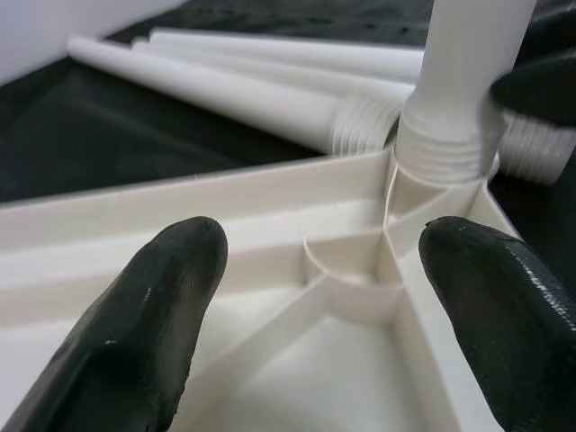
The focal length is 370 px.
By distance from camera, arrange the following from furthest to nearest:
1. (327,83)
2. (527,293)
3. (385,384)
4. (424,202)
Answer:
1. (327,83)
2. (424,202)
3. (385,384)
4. (527,293)

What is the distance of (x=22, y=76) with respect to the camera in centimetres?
37.8

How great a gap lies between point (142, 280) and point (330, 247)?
109mm

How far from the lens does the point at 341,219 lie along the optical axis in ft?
0.636

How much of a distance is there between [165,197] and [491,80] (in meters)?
0.159

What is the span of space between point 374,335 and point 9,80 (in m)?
0.434

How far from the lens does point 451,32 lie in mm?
139

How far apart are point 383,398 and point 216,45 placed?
327 mm

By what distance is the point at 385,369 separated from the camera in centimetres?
13.6

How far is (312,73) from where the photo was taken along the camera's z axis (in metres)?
0.286

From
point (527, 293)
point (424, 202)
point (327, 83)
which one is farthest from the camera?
point (327, 83)

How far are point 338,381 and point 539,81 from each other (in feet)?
0.423

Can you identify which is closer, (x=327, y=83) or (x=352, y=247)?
(x=352, y=247)

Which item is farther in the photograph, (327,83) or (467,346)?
(327,83)

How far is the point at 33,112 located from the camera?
1.137 feet

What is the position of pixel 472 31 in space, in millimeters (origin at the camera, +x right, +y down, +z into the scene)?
(67, -68, 134)

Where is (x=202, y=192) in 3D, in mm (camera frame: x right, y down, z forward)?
(-47, -12, 190)

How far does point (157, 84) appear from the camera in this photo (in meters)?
0.324

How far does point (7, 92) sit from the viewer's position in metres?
0.367

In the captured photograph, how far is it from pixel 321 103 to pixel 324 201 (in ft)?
0.216

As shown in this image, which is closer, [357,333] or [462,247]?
[462,247]

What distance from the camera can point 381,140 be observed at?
19.4 cm

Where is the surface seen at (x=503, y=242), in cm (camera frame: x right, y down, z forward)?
(4.3, 0.5, 7.3)
